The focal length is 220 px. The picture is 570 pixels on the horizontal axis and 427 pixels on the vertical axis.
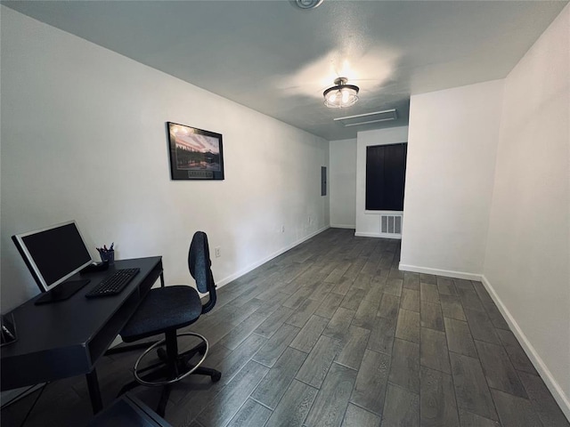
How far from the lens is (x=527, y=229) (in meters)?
1.86

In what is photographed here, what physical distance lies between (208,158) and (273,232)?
1.81m

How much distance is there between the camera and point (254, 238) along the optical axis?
3.54 meters

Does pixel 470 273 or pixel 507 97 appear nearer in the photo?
pixel 507 97

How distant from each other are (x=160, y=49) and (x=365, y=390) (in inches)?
117

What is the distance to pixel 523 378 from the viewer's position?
1523mm

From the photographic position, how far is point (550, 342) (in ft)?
4.85

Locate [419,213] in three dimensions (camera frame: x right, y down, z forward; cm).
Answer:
(190, -1, 318)

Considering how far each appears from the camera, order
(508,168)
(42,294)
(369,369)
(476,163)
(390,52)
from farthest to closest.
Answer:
1. (476,163)
2. (508,168)
3. (390,52)
4. (369,369)
5. (42,294)

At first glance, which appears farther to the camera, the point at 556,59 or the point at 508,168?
the point at 508,168

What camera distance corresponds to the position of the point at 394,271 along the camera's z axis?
3330mm

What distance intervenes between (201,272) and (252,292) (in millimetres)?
1441

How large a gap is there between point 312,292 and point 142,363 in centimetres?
179

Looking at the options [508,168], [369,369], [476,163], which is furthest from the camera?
[476,163]

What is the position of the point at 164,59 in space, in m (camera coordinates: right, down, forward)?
(-1.07, -1.37, 1.99)

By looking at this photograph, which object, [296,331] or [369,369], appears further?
[296,331]

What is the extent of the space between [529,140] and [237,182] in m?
3.03

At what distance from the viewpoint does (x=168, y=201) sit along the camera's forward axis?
2.32 m

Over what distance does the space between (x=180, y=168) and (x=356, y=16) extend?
6.63 ft

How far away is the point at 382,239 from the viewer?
5121mm

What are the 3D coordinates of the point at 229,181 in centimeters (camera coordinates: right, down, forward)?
(-75, -44, 303)

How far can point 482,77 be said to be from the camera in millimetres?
2492

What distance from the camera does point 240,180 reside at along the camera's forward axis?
321cm
